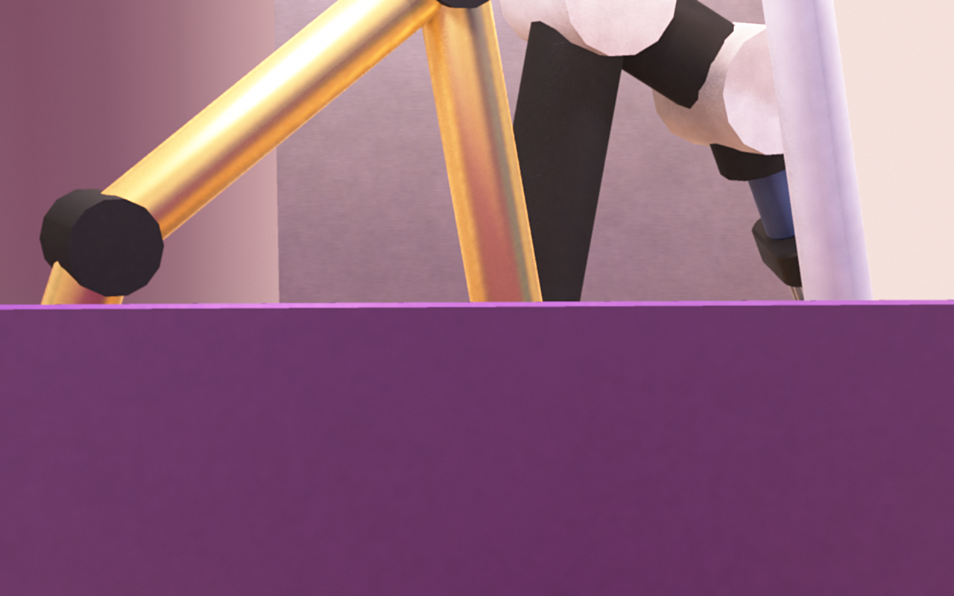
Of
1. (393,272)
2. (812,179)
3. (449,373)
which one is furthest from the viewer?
(393,272)

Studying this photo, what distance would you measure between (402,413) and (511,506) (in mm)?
91

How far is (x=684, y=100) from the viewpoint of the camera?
2.542 meters

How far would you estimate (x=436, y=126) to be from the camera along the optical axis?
3.529 meters

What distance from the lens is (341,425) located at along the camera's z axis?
1.867 meters

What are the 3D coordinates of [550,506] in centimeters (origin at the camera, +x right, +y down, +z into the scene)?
(4.6, 13.1, 187.3)

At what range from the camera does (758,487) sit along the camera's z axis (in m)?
1.869

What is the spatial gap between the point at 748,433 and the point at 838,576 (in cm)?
10.8

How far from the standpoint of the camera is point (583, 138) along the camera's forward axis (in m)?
2.492

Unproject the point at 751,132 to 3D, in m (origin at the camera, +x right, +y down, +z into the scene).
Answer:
(0.231, -0.139, 2.513)

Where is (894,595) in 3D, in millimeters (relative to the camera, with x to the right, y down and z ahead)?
(262, 187, 1878)

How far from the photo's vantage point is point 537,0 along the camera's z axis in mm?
2491

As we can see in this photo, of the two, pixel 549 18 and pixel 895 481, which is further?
pixel 549 18

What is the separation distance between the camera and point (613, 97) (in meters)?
2.510

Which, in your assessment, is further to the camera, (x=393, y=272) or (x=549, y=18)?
(x=393, y=272)

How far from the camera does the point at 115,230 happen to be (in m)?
2.093

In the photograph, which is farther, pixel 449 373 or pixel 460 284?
pixel 460 284

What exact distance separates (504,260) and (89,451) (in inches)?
18.55

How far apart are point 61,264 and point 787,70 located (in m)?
0.599

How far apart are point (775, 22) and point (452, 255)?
1.267 m

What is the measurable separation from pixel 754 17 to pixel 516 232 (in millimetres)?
1325

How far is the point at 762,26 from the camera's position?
2534mm

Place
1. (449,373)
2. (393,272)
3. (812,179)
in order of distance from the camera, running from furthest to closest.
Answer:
(393,272), (812,179), (449,373)
